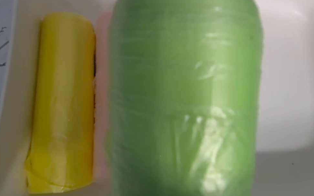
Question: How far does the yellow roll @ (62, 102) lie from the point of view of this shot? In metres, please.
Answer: Roughly 0.169 metres.

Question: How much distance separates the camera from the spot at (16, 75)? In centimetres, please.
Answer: 14.7 centimetres from the camera.

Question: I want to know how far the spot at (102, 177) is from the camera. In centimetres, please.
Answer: Around 17.6 centimetres.

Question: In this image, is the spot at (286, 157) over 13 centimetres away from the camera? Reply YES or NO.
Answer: YES.

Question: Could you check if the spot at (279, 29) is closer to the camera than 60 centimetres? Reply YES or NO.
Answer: YES.

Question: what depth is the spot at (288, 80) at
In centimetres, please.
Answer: Maybe 27.4 centimetres.

